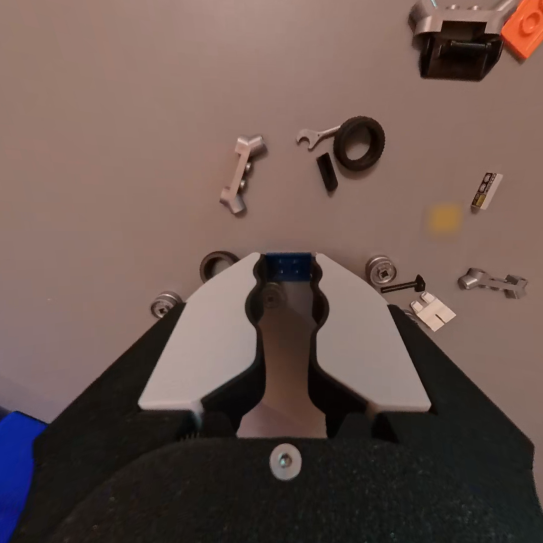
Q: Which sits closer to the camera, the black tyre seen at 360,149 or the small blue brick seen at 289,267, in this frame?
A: The black tyre, I think.
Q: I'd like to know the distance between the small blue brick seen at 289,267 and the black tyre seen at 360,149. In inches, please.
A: 2.6 in
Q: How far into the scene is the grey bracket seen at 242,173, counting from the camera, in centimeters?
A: 12.2 cm, roughly.
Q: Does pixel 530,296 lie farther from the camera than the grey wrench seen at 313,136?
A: yes
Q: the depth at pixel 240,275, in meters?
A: About 0.109 m from the camera.
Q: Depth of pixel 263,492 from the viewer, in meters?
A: About 0.044 m from the camera.
